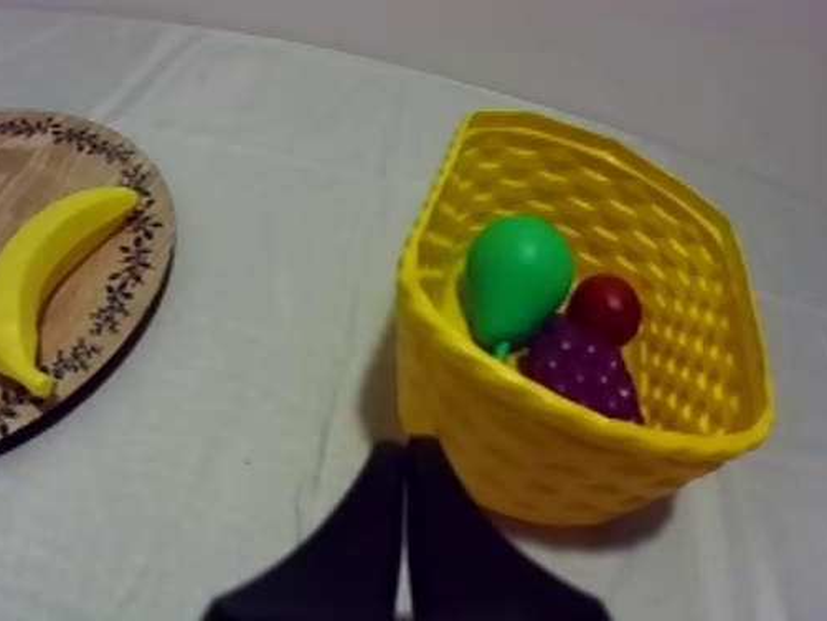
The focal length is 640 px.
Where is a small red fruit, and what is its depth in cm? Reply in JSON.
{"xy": [603, 309], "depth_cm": 36.8}
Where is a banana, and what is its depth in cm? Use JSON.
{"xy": [75, 223], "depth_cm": 31.1}
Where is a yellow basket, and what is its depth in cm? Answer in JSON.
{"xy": [557, 464], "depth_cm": 24.1}
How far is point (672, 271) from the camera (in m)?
0.388
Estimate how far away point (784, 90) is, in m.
0.600
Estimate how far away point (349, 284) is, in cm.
38.1
